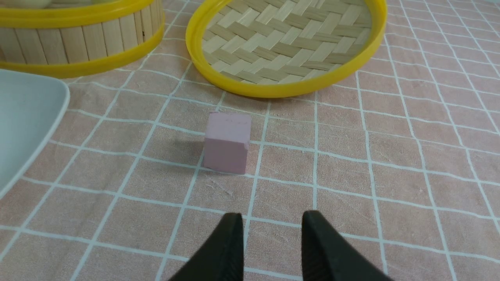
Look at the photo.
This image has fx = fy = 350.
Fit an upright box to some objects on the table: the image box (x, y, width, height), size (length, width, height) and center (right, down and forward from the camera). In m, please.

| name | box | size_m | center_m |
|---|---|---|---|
| pink cube | [203, 112, 48, 62] | [0.034, 0.034, 0.035] | [-0.018, 0.004, 0.288] |

